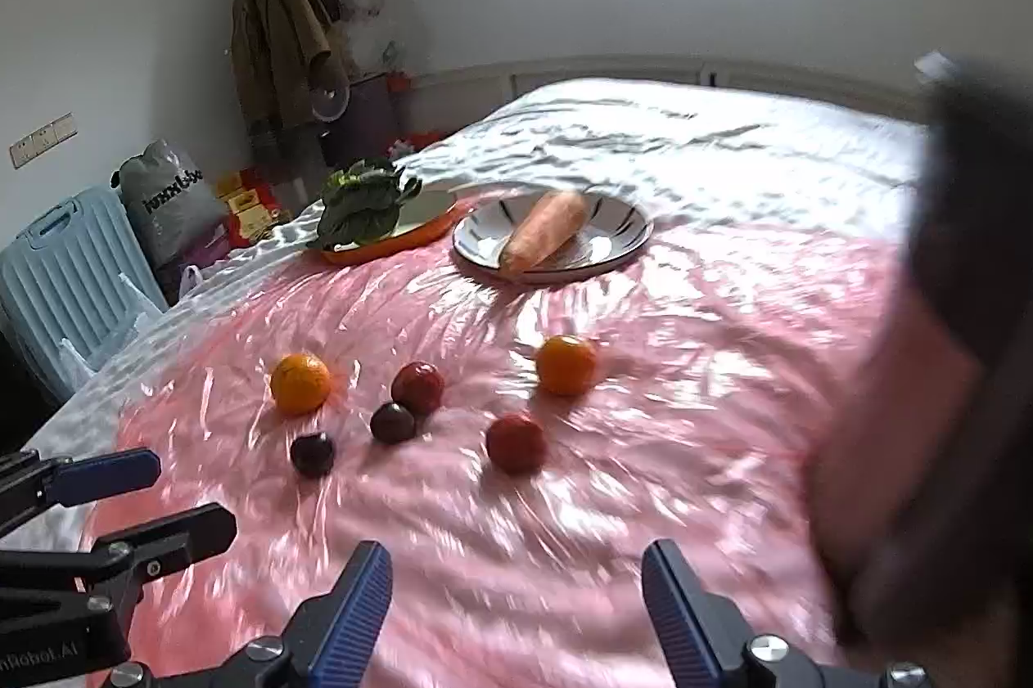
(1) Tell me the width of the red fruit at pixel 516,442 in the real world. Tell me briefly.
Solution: The true width of the red fruit at pixel 516,442 is 3.4 centimeters.
